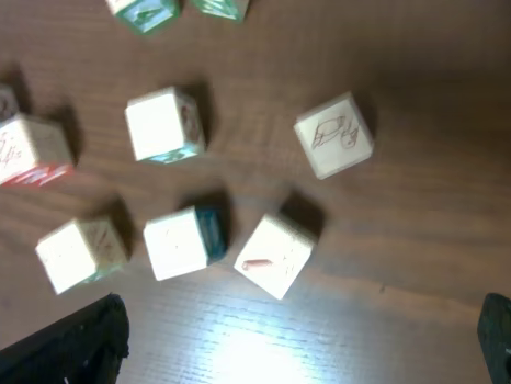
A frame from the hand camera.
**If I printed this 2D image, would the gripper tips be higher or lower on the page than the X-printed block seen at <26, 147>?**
In the 2D image, the gripper tips appear lower than the X-printed block seen at <26, 147>.

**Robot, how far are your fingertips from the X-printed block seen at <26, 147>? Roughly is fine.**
It's 20 cm.

